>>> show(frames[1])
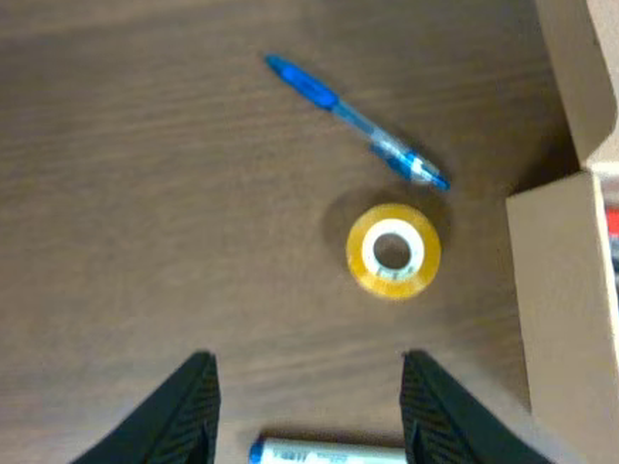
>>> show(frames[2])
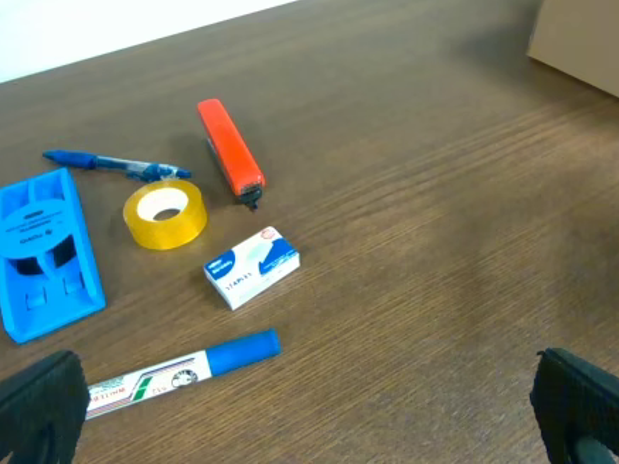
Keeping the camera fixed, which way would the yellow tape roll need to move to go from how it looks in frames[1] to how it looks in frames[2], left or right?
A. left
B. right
A.
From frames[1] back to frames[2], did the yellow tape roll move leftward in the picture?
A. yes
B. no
A.
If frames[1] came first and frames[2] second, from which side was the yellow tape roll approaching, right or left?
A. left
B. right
B.
